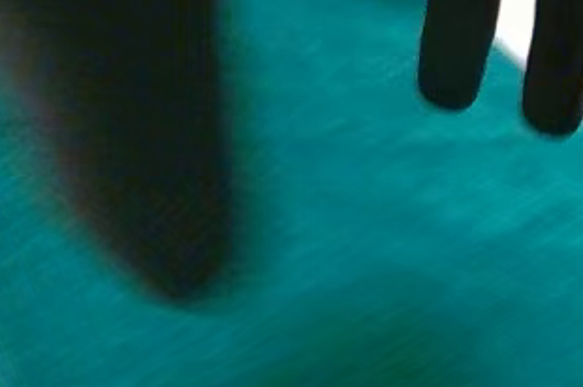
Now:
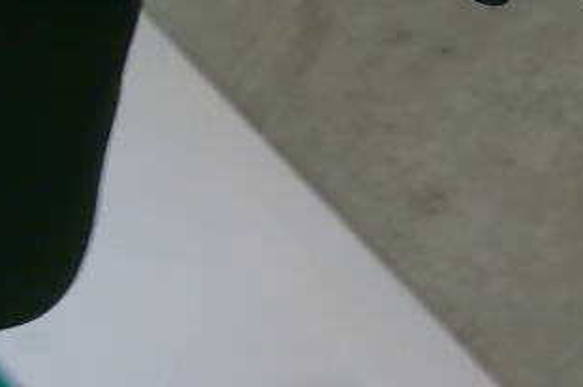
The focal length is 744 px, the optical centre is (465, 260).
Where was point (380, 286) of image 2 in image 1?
out of view
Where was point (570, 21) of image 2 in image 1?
out of view
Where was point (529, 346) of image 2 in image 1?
out of view
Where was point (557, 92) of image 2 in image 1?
out of view
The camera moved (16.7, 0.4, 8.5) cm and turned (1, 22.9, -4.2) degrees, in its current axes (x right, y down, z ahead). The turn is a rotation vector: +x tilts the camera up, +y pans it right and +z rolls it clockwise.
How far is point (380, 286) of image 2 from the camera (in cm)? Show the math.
Match in image 1: out of view, so can't triangulate
Depth ~ 62.0 cm
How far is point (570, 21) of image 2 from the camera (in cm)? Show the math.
Match in image 1: out of view, so can't triangulate
Depth ~ 57.3 cm
